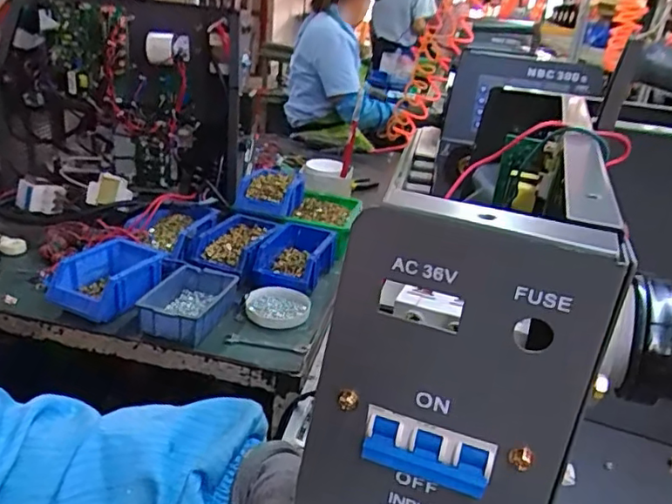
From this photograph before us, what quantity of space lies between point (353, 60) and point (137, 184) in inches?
45.46

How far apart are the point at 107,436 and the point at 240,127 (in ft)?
3.248

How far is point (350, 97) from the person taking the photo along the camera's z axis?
224.2cm

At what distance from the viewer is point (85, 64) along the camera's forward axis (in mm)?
1224

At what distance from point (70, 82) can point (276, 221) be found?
21.72 inches

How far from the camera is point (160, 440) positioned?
1.138 ft

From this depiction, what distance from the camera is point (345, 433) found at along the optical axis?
248 millimetres

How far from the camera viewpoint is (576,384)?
20.2cm

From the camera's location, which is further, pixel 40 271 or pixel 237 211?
pixel 237 211

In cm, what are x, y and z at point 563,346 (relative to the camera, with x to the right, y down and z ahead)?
(7.9, 3.3, 19.9)

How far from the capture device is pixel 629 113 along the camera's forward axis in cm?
41.3

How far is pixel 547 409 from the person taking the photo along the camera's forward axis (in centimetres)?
20.9

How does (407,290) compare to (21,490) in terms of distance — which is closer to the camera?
(407,290)

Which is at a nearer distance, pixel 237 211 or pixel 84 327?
pixel 84 327

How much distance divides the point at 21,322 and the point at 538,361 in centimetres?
85.0

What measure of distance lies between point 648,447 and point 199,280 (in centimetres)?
68.9

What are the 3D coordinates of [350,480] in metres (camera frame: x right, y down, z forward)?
(0.007, 0.103, 0.258)

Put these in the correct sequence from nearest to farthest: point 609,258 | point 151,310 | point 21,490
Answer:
point 609,258, point 21,490, point 151,310

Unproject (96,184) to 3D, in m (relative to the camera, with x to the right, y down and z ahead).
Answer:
(-0.488, -0.137, 1.176)

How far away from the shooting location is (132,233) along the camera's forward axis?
39.43 inches

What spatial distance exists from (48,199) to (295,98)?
1.439m

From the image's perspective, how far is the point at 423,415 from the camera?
0.229 m

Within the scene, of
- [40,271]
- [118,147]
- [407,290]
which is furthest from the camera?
[118,147]
